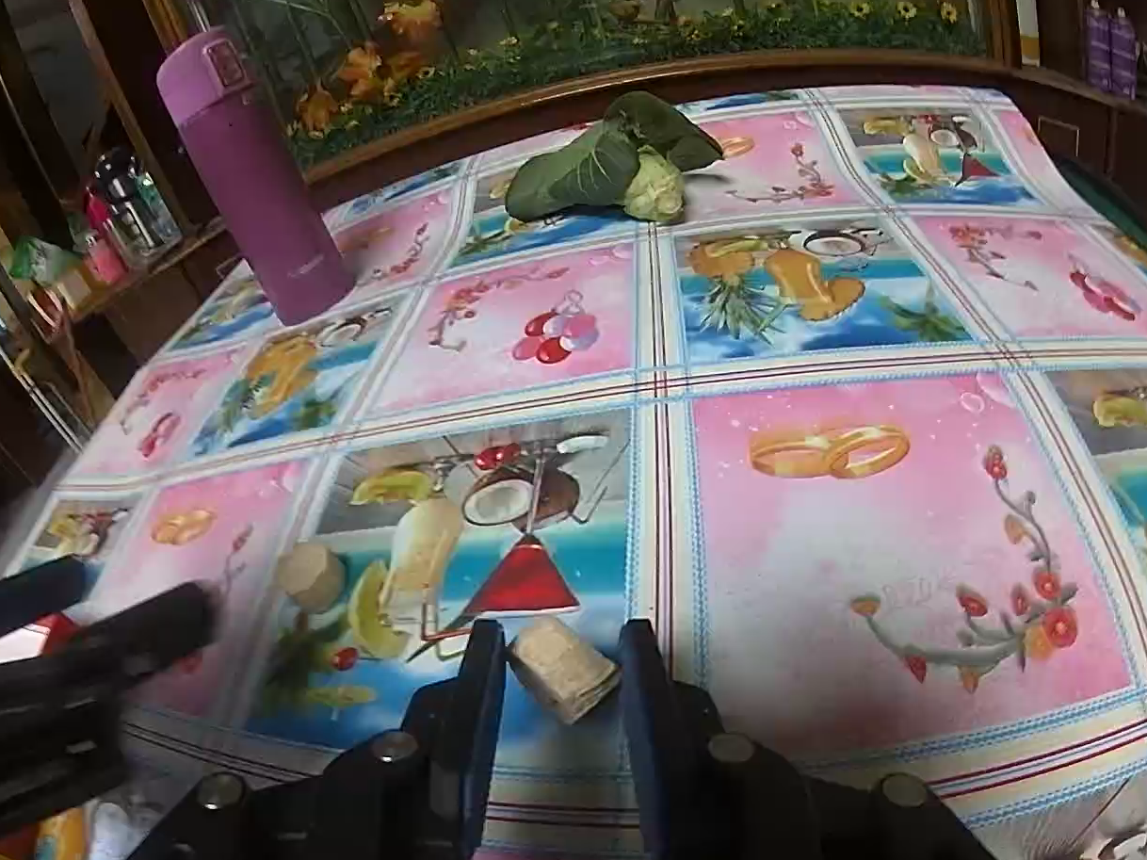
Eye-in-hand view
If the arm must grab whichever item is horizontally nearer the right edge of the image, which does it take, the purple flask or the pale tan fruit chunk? the pale tan fruit chunk
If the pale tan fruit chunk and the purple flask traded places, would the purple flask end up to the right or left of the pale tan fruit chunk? right
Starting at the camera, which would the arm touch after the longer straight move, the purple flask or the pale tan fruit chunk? the purple flask
